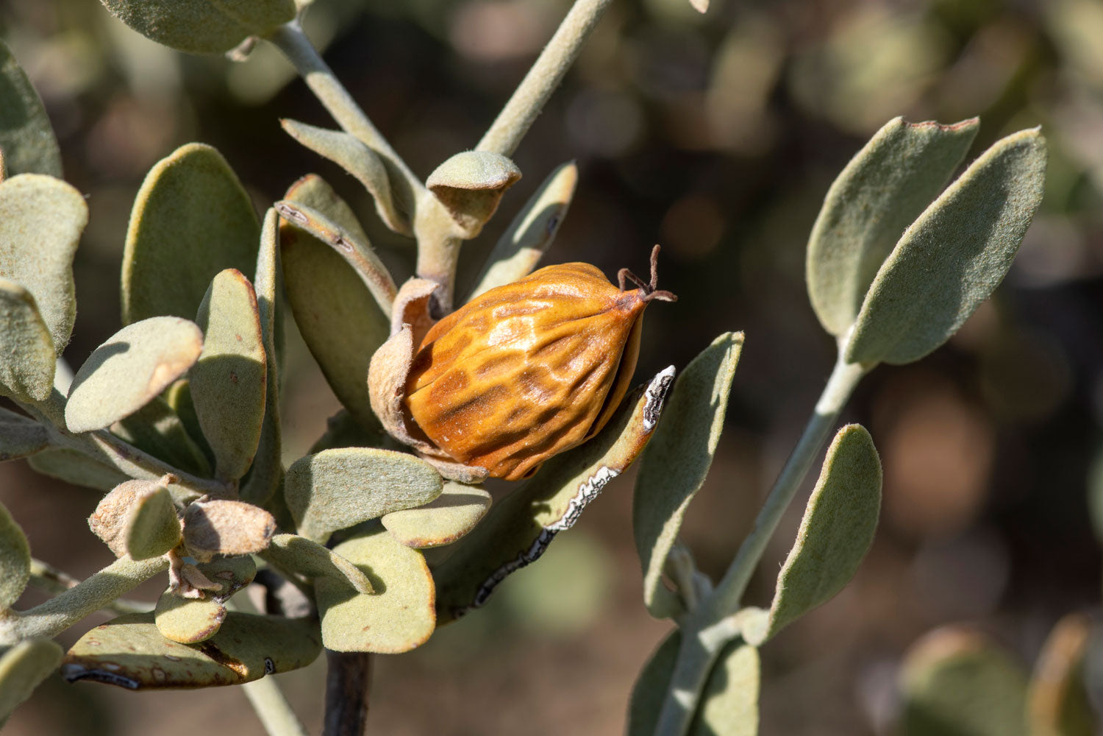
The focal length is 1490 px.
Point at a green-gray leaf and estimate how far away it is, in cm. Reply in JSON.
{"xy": [681, 462], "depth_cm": 11.1}
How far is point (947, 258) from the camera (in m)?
0.111
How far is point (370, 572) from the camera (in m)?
0.105
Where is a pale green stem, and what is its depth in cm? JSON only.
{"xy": [343, 107], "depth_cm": 11.5}
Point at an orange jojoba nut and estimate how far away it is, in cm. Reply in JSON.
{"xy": [529, 367], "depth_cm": 10.4}
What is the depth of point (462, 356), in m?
0.106
